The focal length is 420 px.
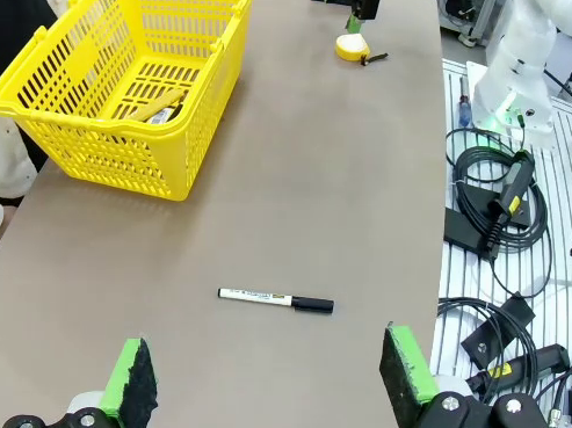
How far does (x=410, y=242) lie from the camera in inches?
21.45

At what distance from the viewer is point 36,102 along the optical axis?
459mm

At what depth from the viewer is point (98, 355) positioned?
0.441 m

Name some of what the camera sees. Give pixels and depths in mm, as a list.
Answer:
- marker (275, 300): 489 mm
- yellow-and-black utility knife (158, 108): 622 mm
- floor (468, 276): 684 mm

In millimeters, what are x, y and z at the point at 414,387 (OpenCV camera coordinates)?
(35, 46, 103)

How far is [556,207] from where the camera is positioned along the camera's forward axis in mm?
770

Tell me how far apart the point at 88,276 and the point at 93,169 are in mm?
137

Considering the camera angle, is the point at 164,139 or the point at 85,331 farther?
the point at 85,331

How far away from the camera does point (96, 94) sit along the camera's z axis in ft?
1.931

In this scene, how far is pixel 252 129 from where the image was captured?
24.60 inches

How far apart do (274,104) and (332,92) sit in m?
0.103

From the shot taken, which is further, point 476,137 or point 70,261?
point 476,137

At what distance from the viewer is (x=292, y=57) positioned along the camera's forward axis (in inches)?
28.24

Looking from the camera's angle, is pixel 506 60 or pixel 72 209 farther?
pixel 506 60

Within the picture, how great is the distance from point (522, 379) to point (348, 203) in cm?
40.6

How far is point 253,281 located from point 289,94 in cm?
32.5

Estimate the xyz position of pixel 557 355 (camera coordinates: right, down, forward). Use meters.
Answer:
(0.460, 0.235, 0.574)

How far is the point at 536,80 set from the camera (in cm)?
76.9
